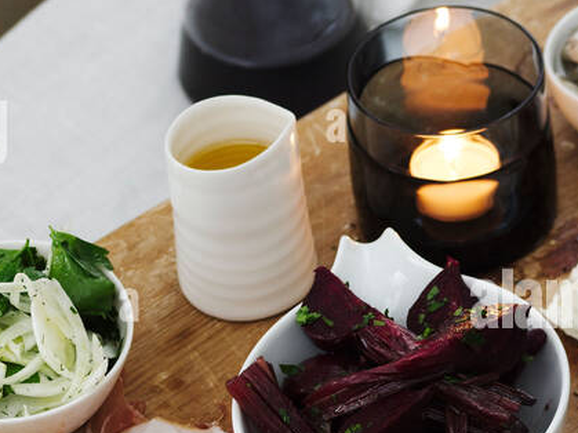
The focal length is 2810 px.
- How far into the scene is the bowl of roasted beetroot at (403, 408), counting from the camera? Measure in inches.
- 48.5 inches
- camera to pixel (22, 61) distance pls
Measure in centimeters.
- 165.5 centimeters
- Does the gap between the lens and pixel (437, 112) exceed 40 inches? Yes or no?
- yes
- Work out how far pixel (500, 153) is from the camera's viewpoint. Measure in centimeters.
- 136.5 centimeters
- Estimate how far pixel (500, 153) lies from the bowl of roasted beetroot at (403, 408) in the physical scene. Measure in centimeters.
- 18.5 centimeters
